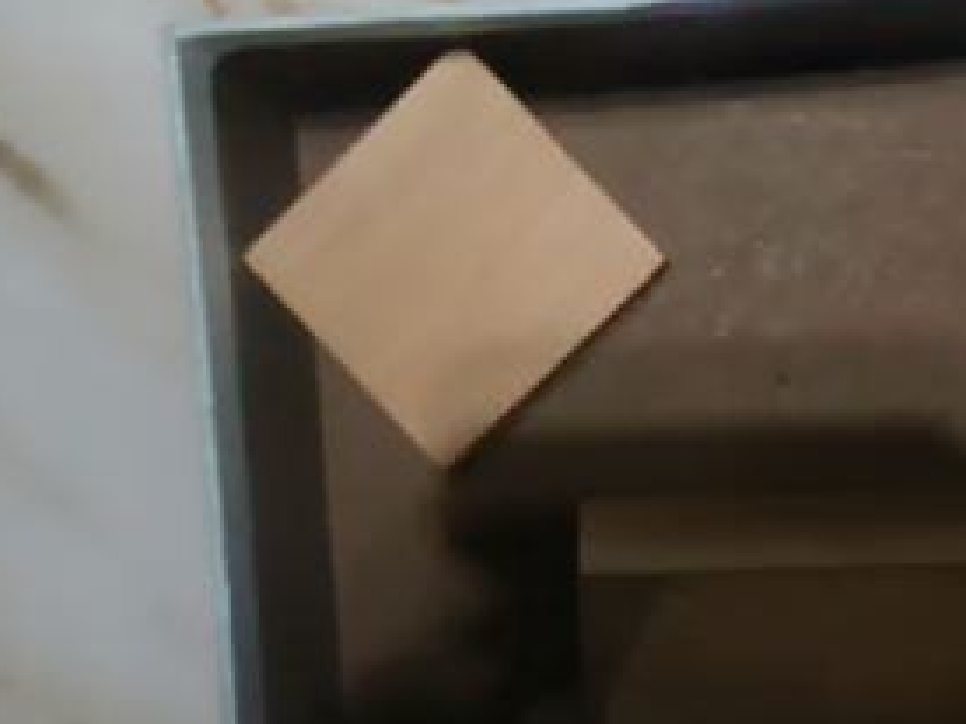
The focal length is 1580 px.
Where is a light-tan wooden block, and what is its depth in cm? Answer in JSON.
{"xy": [456, 257], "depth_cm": 25.2}
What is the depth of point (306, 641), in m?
0.283
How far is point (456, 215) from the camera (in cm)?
25.2
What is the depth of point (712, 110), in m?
0.298
